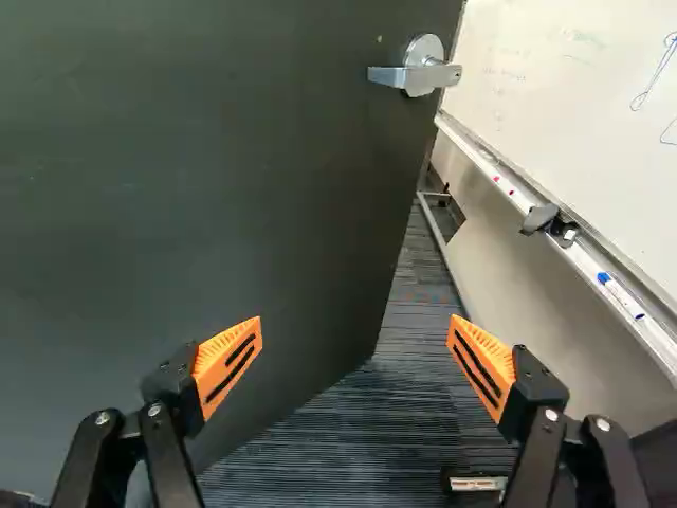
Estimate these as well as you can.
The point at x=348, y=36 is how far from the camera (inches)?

12.9 in

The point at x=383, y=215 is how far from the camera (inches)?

23.1 in

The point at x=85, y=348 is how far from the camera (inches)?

13.5 in

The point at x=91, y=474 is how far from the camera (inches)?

3.1 in

